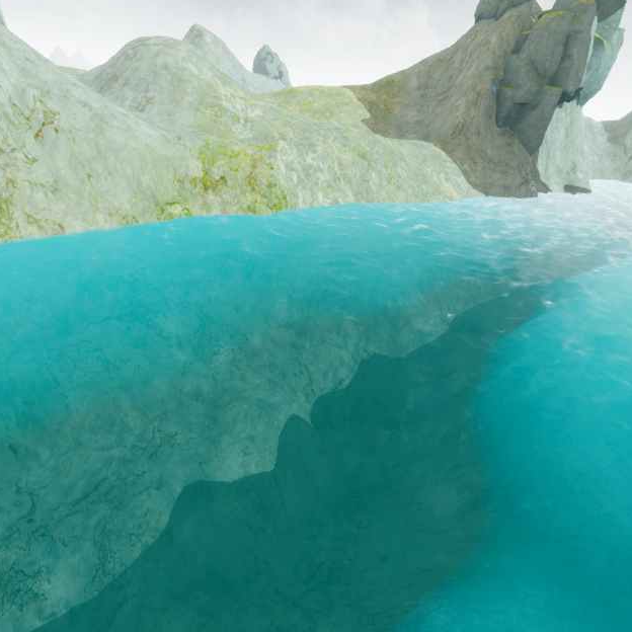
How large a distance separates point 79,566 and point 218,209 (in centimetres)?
1535

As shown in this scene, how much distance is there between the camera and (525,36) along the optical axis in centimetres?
2803

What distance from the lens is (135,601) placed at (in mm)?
9336

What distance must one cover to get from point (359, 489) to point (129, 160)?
61.7 feet

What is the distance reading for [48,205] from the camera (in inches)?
537

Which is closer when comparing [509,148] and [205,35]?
[509,148]

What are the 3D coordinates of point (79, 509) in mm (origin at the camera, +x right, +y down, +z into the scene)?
(-7449, 6121, 10305)

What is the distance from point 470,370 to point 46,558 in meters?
17.3

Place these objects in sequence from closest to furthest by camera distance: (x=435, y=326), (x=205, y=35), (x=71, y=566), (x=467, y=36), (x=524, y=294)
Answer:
(x=71, y=566) < (x=435, y=326) < (x=524, y=294) < (x=467, y=36) < (x=205, y=35)

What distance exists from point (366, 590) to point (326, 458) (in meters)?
5.26

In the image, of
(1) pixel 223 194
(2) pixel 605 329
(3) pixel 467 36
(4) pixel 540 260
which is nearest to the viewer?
(2) pixel 605 329

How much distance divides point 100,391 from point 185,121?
16519 millimetres

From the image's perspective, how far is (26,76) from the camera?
13.6m

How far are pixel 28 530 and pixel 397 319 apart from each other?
1735cm

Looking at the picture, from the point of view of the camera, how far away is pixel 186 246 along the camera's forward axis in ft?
51.7

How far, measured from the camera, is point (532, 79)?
27619 mm

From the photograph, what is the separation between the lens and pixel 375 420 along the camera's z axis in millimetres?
17045

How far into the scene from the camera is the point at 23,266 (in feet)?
40.2

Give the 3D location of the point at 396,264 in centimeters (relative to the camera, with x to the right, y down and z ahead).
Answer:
(492, -311, 1967)

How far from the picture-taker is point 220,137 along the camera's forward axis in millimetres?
19438

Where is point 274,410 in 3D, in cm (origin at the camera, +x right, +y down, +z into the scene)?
(-168, 392, 1343)

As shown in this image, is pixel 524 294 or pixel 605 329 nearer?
pixel 605 329

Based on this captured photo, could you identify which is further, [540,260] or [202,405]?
[540,260]
